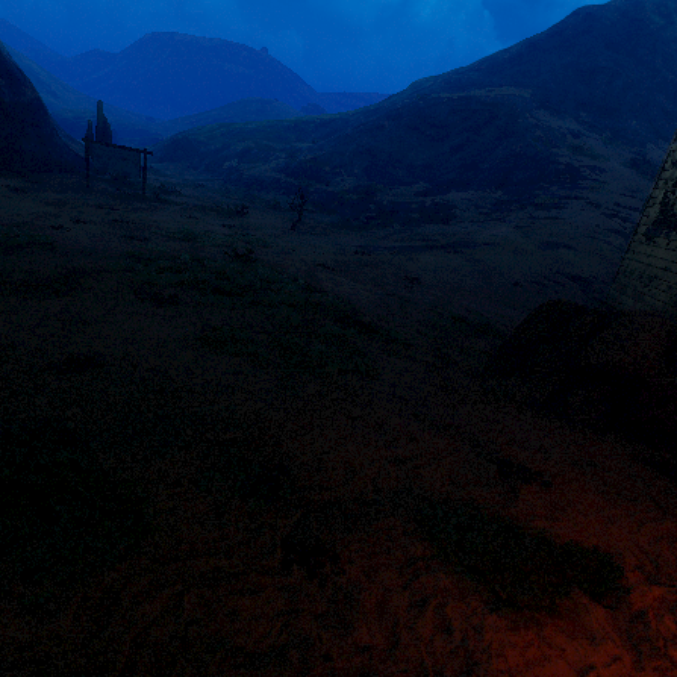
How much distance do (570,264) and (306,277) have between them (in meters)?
12.1

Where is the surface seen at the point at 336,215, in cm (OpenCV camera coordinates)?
(-23, -794, 3302)

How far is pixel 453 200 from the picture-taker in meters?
30.9

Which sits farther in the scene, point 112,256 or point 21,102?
point 21,102

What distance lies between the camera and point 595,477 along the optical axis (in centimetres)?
623

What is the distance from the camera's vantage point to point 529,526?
4.91 m

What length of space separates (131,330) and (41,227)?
7.66 meters

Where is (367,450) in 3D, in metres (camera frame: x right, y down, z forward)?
(0.33, 1.36, 5.75)

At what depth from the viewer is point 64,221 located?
14.6 metres

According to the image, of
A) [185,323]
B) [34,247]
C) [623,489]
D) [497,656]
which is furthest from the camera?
[34,247]

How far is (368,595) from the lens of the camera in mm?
3593

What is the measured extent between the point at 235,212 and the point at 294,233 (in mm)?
5386

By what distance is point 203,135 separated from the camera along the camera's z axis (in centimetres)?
5975

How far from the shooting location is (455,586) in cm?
389

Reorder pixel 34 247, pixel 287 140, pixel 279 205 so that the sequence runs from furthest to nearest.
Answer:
pixel 287 140 → pixel 279 205 → pixel 34 247

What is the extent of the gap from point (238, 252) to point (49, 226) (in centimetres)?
535

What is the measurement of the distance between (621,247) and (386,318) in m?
16.4

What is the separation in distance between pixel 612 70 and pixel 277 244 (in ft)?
130

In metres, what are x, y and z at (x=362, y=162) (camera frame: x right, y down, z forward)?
(1.77, -13.91, 40.78)

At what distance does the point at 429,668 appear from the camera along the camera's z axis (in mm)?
3083

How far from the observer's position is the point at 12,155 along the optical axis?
22.6m

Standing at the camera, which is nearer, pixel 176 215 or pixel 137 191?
pixel 176 215

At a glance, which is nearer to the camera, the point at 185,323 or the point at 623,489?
the point at 623,489
